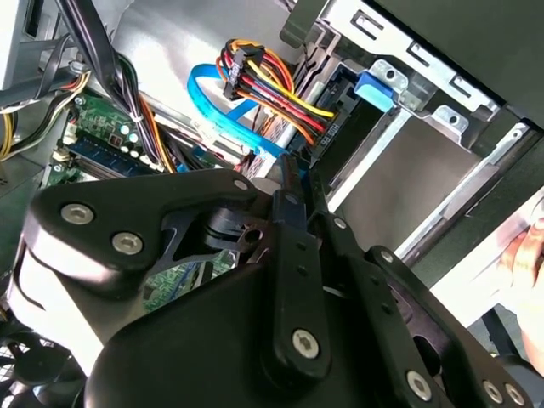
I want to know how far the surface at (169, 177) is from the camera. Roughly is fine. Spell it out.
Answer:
Ten centimetres.
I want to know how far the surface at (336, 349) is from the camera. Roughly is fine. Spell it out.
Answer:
Eight centimetres.
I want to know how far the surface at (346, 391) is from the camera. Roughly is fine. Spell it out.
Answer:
Seven centimetres.
